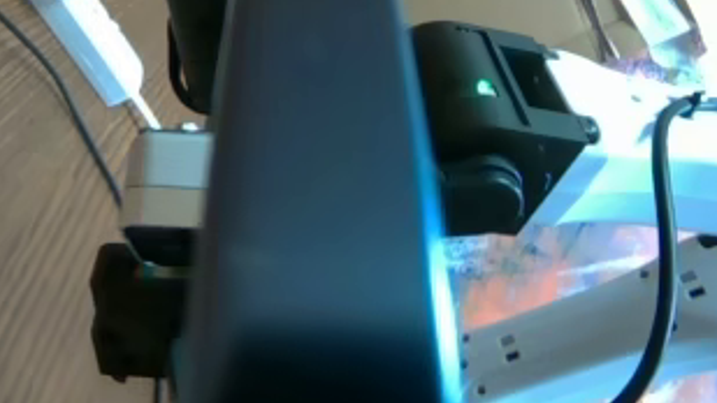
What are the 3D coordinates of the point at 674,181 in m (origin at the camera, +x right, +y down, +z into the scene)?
(0.130, -0.009, 0.334)

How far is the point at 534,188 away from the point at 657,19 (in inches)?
29.15

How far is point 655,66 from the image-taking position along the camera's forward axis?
0.967m

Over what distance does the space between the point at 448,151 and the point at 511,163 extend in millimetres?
24

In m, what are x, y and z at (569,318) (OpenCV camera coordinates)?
(0.119, 0.066, 0.461)

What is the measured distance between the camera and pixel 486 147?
274 mm

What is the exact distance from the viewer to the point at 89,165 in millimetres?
533

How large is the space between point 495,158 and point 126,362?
0.143 metres

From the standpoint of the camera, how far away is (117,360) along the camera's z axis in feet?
0.771

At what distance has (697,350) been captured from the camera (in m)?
0.438

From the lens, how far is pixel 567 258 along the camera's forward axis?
1113 mm

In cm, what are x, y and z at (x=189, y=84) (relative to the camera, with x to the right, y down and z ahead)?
(-5.9, -4.1, 25.5)

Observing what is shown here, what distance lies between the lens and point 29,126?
18.77 inches

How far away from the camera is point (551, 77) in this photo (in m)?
0.305

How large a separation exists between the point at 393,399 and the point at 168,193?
5.12 inches

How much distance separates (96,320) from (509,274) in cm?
95.6

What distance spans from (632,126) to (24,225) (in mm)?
336

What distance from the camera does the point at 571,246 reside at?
3.625ft
